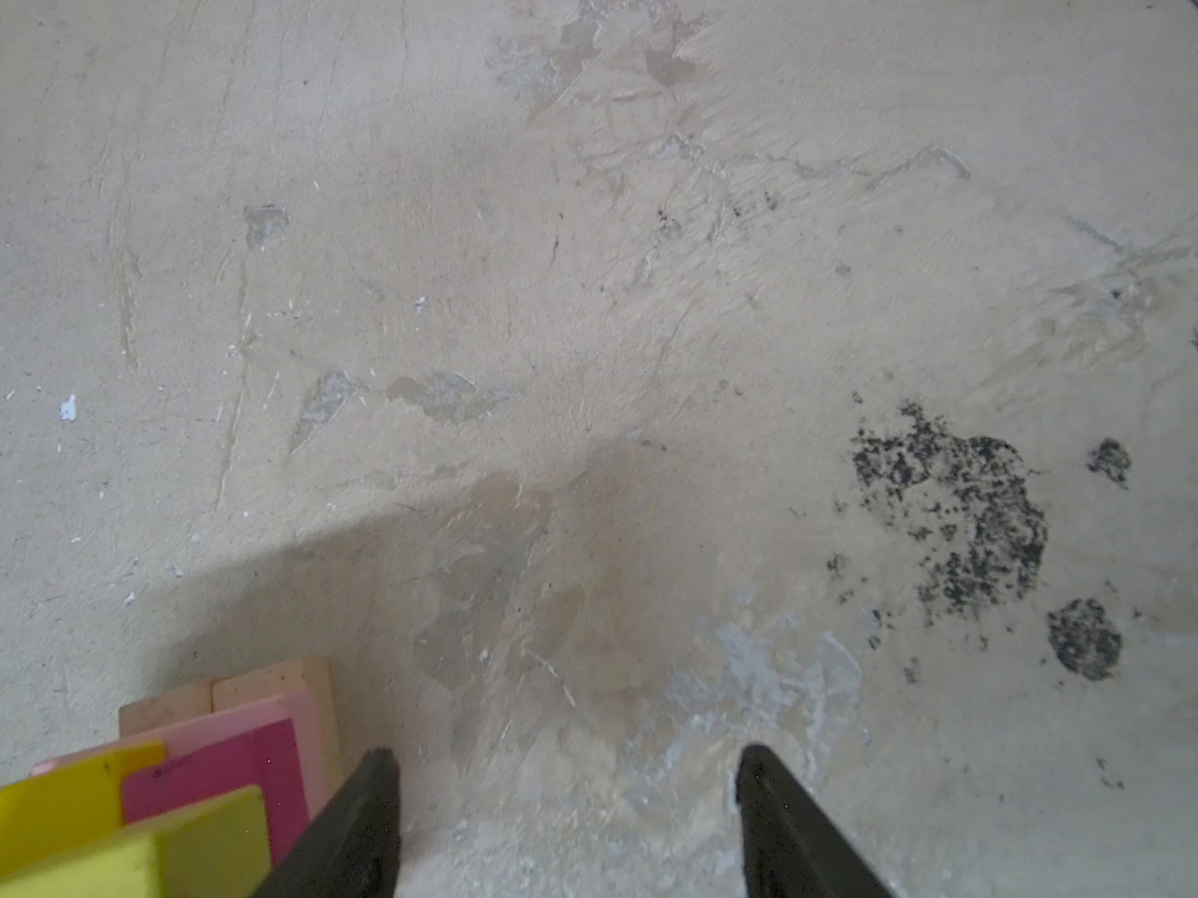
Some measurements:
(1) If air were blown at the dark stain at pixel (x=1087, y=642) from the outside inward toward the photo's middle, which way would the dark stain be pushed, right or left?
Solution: Left.
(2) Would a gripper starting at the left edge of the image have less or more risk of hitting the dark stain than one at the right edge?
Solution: Less.
